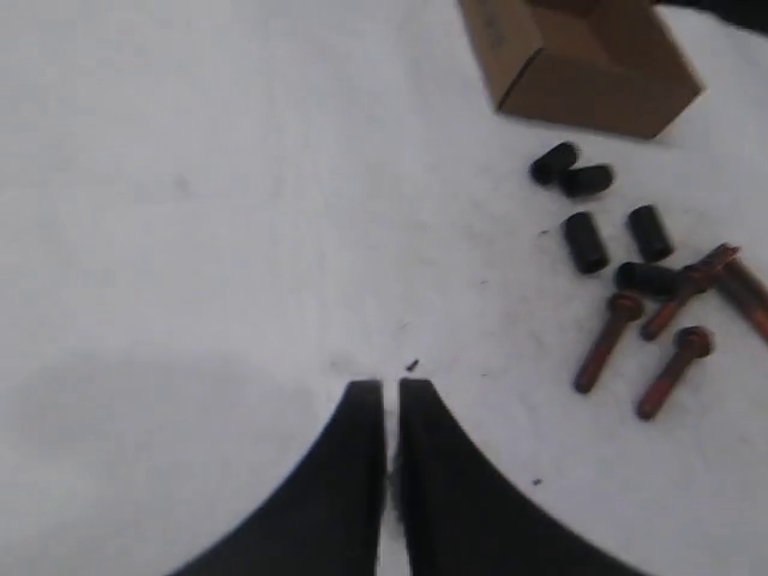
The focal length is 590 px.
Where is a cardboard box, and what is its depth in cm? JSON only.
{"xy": [598, 65], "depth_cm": 38.3}
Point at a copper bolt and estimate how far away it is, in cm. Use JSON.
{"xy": [700, 276], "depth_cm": 36.8}
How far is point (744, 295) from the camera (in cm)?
37.8
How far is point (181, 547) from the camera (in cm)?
19.5
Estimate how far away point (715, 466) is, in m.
0.305
